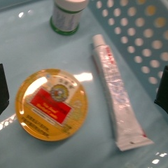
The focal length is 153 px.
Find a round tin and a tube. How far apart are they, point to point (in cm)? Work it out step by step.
Round tin: at (51, 104), depth ≈ 14.4 cm
Tube: at (116, 98), depth ≈ 16.3 cm
Gap in the image plane ≈ 6.7 cm
Depth gap = 16.3 − 14.4 = 1.9 cm
Straight-line distance = √(gap in the image plane² + depth gap²) = √(6.7² + 1.9²) = 7.0 cm
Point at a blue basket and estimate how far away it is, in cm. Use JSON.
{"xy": [141, 31], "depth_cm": 16.2}
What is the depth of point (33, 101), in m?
0.142
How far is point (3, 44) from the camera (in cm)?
18.3
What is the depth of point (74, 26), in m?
0.191
